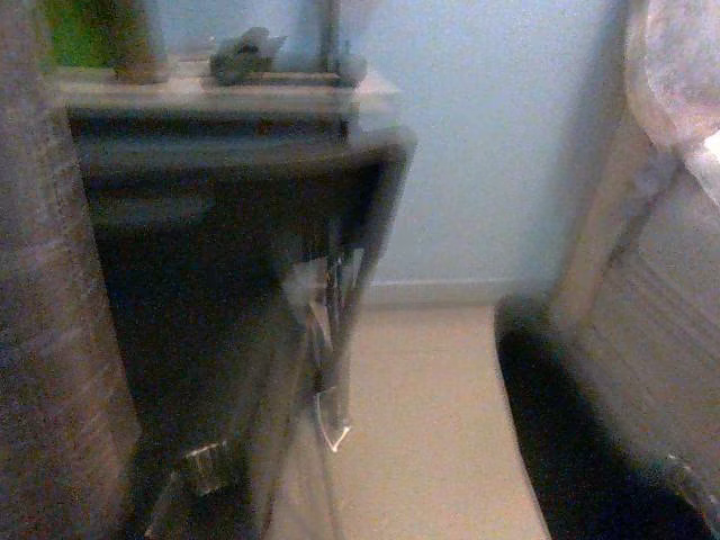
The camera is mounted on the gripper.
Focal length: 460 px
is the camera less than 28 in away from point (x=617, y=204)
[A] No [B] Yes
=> [A] No
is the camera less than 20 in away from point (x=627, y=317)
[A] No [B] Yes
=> [A] No
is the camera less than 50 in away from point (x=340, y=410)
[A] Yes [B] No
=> [A] Yes
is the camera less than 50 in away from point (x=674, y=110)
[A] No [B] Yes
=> [B] Yes
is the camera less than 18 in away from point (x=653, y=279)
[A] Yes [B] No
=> [B] No
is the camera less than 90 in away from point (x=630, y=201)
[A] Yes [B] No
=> [A] Yes
